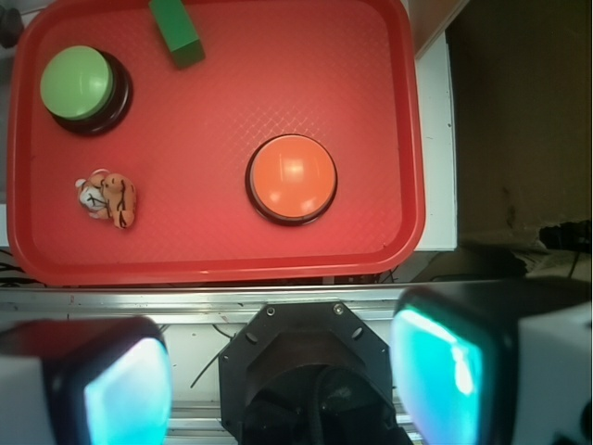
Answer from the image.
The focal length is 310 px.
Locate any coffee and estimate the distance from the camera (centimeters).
I don't see the coffee anywhere in the frame.

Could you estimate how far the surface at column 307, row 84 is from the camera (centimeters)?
29 centimetres

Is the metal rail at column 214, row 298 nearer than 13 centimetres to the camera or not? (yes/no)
no

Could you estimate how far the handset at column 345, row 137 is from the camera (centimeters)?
I'd need a view that shows the handset, and this one doesn't.

